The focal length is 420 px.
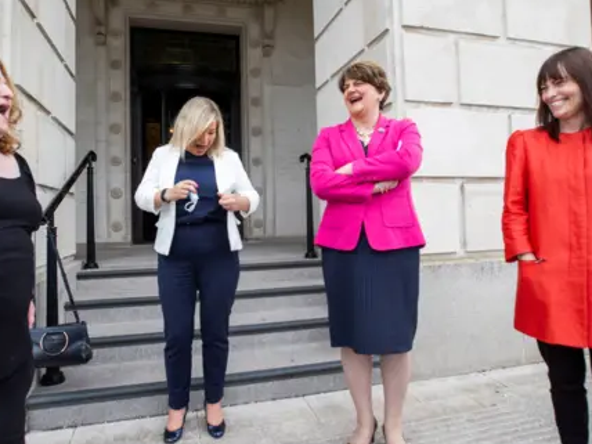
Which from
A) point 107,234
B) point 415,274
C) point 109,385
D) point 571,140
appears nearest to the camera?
point 571,140

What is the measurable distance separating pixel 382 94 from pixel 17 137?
1607 millimetres

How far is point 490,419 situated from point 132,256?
3665 millimetres

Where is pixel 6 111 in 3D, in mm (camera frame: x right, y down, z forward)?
(-857, -327, 1215)

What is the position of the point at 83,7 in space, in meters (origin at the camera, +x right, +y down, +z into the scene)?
(-3.24, -3.27, 6.35)

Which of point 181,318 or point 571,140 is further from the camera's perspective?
point 181,318

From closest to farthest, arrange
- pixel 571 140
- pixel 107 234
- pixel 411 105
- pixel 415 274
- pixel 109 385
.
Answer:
pixel 571 140 → pixel 415 274 → pixel 109 385 → pixel 411 105 → pixel 107 234

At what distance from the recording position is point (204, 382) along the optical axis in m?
2.59

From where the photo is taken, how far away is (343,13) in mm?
3923

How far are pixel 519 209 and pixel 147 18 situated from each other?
6.73 m

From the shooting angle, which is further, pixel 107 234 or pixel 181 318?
pixel 107 234

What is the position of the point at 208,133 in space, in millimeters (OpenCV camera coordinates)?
(-471, -471, 2247)

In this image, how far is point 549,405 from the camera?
278 centimetres

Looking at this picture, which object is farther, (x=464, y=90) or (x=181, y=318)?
(x=464, y=90)

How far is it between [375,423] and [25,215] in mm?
1912

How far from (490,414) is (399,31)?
9.08ft

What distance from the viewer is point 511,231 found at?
1780 mm

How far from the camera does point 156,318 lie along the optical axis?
132 inches

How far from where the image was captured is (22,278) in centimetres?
116

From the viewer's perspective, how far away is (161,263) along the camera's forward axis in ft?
7.49

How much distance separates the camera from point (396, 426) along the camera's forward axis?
2109 mm

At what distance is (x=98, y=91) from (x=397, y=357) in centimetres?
625

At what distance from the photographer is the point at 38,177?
9.23 ft
